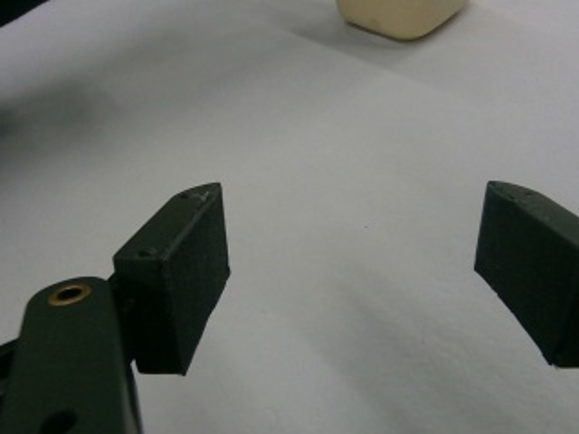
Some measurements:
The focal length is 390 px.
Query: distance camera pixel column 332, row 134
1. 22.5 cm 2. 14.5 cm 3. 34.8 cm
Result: 1
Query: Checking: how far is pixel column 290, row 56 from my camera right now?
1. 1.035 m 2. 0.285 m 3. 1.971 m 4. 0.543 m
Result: 2
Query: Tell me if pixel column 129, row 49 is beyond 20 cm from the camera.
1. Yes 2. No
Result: 1
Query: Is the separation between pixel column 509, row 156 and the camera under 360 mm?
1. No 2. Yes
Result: 2
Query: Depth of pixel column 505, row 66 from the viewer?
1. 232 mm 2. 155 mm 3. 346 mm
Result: 1
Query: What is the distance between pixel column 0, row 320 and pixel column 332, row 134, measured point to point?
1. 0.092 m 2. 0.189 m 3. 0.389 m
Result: 2
